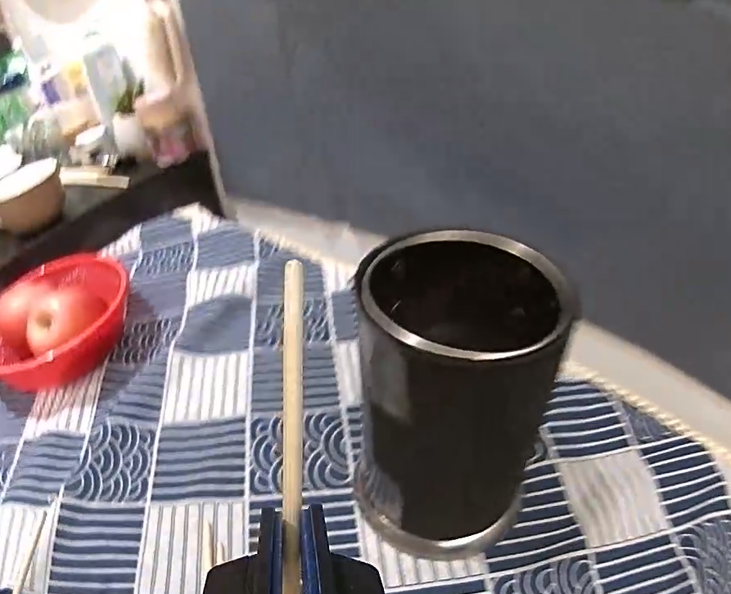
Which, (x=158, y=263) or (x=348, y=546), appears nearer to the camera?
(x=348, y=546)

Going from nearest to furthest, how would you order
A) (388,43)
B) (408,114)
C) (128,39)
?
(388,43) < (408,114) < (128,39)

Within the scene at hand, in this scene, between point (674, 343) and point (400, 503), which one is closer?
point (400, 503)

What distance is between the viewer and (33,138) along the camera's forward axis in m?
0.77

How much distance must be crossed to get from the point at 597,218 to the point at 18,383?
1.727 ft

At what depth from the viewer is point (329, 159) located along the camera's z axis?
1.821 ft

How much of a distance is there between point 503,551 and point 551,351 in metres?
0.16

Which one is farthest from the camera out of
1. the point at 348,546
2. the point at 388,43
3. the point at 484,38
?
the point at 388,43

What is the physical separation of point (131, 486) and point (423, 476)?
0.22m

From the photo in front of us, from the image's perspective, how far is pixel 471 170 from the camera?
0.45 metres

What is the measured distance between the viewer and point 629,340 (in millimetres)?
418

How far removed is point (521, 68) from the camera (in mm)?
362

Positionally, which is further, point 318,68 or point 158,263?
point 158,263

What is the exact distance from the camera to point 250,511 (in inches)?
12.11

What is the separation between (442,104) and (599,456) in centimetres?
31.7

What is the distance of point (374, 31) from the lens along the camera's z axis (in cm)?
42.5

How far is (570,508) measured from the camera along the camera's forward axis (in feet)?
0.99

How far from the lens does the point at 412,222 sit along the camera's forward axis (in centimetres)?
52.8

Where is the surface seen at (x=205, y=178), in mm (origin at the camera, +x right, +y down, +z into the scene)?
(-229, -182, 709)

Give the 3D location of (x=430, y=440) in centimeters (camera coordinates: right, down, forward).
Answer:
(3.1, 6.5, 22.6)

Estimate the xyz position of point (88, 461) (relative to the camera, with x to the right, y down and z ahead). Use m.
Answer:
(-0.213, 0.123, 0.332)

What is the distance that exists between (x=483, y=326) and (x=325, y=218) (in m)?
0.37

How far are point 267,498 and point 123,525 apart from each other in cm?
10.7
